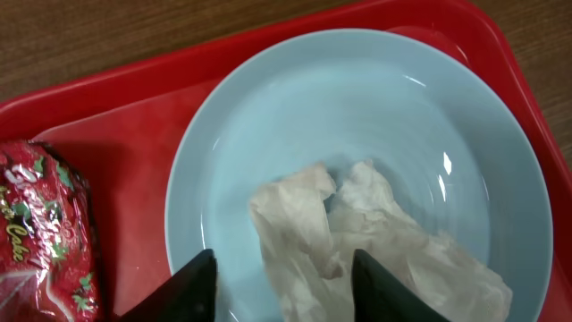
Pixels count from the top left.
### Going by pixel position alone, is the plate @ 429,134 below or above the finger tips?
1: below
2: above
2

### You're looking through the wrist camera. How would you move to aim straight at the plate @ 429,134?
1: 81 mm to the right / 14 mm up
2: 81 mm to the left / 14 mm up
1

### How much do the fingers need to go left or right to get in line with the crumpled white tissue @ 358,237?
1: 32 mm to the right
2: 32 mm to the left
1

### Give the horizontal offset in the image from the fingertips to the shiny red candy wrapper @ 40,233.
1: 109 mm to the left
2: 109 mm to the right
1

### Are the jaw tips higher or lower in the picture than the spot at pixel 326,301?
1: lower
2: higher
2

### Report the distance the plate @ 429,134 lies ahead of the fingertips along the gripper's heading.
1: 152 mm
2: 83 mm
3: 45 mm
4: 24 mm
2

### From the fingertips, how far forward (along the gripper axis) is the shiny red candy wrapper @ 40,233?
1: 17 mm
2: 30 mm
2

